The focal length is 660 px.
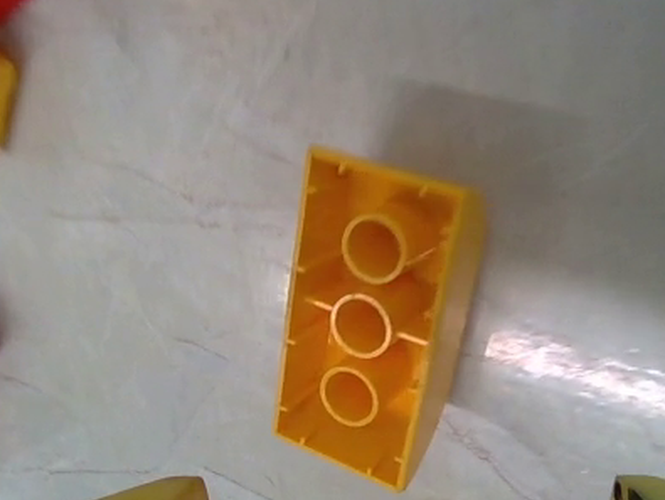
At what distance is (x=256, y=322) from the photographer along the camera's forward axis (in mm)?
169

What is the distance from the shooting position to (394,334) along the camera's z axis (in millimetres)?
124

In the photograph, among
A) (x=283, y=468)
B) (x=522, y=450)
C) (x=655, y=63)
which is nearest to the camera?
(x=655, y=63)

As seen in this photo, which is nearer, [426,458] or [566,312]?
[566,312]

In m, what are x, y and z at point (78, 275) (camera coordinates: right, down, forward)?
(-0.073, 0.007, 0.199)

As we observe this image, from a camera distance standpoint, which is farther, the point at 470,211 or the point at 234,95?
the point at 234,95

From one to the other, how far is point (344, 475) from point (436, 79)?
3.92 inches

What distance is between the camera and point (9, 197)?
20.5 centimetres

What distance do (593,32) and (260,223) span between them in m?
0.085

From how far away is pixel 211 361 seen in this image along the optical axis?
0.180m

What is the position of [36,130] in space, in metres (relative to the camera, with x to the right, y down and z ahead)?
(-0.082, -0.033, 0.192)

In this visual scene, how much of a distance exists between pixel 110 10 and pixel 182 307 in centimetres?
7.6

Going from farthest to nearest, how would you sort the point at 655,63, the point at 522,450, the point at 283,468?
the point at 283,468, the point at 522,450, the point at 655,63

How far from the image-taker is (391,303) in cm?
12.3

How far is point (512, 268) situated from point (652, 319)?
28 mm

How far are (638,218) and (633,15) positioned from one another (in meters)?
0.036

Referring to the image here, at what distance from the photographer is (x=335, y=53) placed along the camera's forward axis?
0.460ft

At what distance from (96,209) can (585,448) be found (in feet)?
0.457

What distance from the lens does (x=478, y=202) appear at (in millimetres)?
118

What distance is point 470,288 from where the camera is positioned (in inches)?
5.11

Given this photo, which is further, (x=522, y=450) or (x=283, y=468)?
(x=283, y=468)

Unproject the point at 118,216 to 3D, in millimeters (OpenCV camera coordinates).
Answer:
(-57, -9, 185)

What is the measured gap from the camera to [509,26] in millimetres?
121
